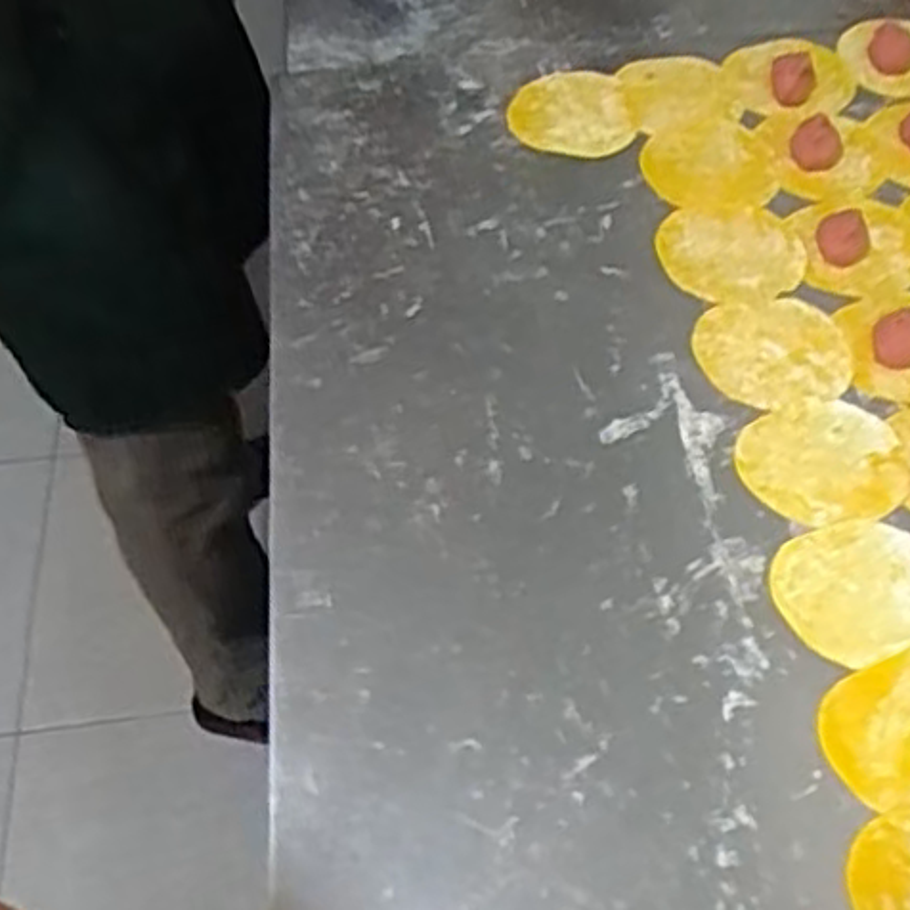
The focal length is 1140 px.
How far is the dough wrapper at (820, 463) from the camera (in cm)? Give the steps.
Endpoints: (733, 466), (906, 466)
Actual size ≈ 9.4 cm
Apparent size = 906 - 733 = 173 px
Distance from the camera = focal length × actual size / apparent size = 1140 × 9.4 / 173 = 61.9 cm
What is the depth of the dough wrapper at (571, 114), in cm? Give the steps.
Endpoints: (506, 124), (636, 125)
Actual size ≈ 8.8 cm
Apparent size = √((636 - 506)² + (125 - 124)²) = 130 px
Distance from the camera = focal length × actual size / apparent size = 1140 × 8.8 / 130 = 77.2 cm
